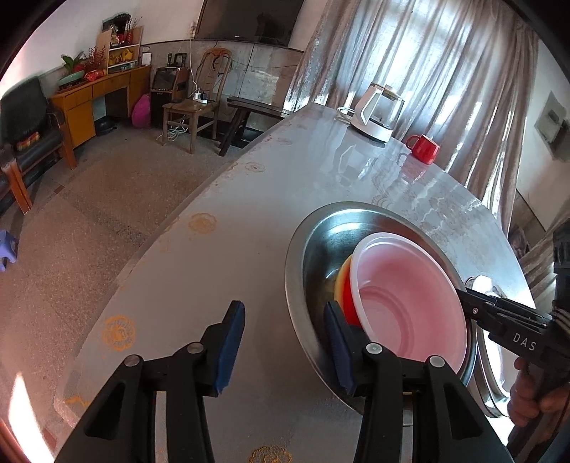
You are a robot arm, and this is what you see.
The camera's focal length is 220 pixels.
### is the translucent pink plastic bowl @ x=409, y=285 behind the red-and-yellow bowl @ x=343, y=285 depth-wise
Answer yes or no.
Yes.

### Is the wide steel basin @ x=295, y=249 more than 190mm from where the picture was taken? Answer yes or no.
No.

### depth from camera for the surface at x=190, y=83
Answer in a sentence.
The surface at x=190, y=83 sits about 1550mm away.

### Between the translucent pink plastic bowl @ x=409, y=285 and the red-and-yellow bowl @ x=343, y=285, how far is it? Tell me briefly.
roughly 76mm

